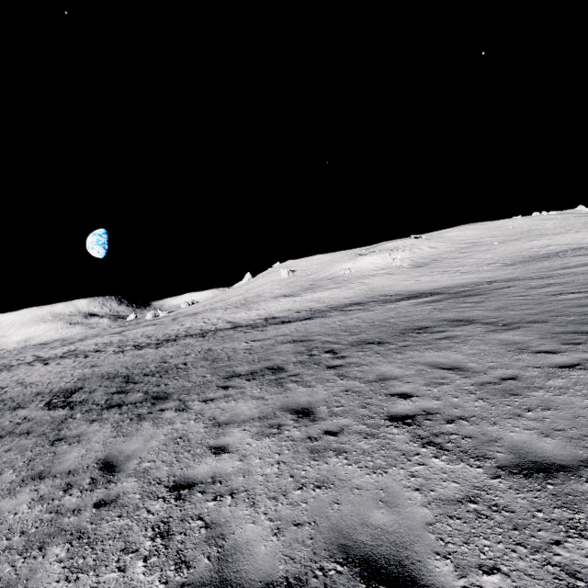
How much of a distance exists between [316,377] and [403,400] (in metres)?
3.18

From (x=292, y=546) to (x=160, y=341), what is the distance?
2890 centimetres

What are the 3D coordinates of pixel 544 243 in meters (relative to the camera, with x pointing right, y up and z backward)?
(32.15, 6.43, -37.75)

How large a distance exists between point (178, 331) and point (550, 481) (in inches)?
1412

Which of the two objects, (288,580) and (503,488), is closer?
(288,580)

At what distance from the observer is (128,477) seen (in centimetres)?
559

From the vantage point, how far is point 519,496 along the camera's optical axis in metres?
3.44

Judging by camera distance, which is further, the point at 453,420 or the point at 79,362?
the point at 79,362

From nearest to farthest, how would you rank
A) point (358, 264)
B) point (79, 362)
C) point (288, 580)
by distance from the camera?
point (288, 580) → point (79, 362) → point (358, 264)

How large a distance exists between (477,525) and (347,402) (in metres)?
3.75

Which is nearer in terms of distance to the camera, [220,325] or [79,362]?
[79,362]

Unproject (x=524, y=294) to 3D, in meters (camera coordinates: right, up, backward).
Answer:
(12.14, -0.02, -15.51)

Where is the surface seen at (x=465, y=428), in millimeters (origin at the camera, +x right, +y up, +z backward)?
(2894, -2273, -4965)

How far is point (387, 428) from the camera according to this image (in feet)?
17.9

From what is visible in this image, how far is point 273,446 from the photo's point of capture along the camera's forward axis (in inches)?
223

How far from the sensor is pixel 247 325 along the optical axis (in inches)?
1072

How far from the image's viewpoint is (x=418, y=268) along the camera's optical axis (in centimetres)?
4112

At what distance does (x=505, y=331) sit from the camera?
9.87 meters

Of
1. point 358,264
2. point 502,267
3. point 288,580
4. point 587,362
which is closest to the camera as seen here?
point 288,580

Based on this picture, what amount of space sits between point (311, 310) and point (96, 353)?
22259 mm

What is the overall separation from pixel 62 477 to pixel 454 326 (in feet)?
42.3

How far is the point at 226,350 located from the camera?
55.1 feet

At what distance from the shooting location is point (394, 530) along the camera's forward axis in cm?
333
